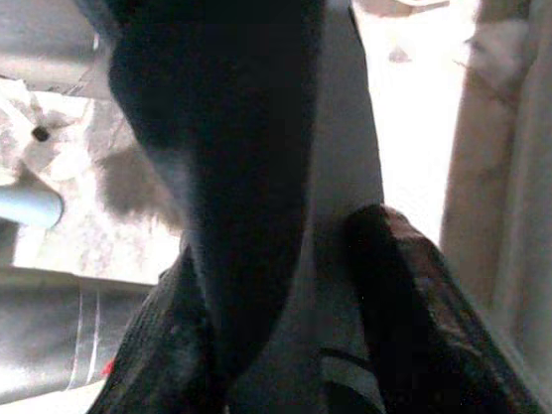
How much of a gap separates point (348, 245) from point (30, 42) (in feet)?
0.980

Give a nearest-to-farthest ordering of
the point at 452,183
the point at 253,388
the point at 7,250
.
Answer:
the point at 253,388 < the point at 452,183 < the point at 7,250

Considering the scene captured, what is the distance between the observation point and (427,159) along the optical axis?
0.771m

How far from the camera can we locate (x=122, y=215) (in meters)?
0.882

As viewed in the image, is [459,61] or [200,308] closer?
[200,308]

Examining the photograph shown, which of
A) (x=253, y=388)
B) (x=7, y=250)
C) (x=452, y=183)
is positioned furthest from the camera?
(x=7, y=250)

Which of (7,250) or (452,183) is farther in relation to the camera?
(7,250)

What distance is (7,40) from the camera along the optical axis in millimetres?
270

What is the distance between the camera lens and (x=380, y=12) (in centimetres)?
85.0

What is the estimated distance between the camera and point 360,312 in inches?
3.34

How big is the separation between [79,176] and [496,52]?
3.091ft

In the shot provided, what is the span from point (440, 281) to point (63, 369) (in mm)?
282

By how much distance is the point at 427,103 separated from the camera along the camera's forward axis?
0.792 m

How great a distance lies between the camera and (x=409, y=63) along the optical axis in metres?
0.814

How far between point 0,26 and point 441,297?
1.057 ft

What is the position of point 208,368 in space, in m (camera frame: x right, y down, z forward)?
(-0.010, 0.023, 0.058)

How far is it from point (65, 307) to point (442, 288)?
0.926 feet

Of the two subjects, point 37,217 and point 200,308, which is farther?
point 37,217

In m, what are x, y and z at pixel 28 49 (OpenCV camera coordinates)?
(-0.179, -0.114, 0.282)

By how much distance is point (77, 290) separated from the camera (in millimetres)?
294

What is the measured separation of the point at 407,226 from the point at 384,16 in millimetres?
892

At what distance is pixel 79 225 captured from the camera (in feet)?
2.965

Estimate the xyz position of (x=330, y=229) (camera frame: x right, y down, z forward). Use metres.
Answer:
(0.012, 0.005, 0.088)
